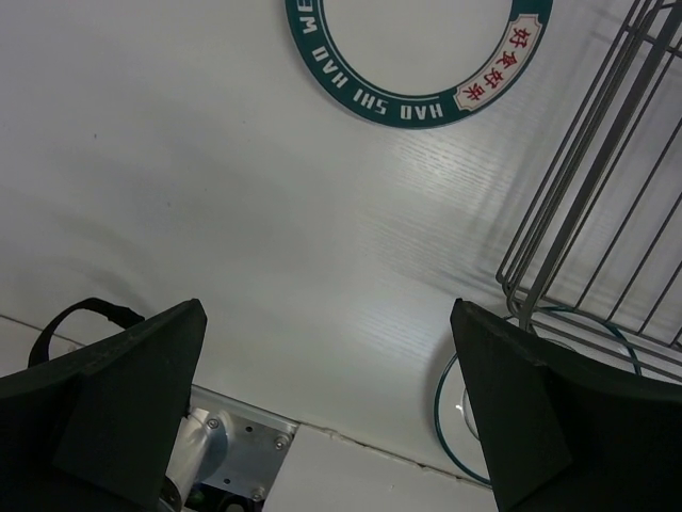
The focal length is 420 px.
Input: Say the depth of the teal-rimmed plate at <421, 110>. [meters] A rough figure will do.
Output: 0.30
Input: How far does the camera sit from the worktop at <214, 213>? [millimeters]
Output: 327
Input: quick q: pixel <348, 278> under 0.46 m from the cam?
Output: yes
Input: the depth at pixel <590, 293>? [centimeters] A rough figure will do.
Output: 35
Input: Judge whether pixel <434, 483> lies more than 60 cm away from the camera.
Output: no
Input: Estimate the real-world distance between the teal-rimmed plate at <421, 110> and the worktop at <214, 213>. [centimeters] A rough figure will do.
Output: 17
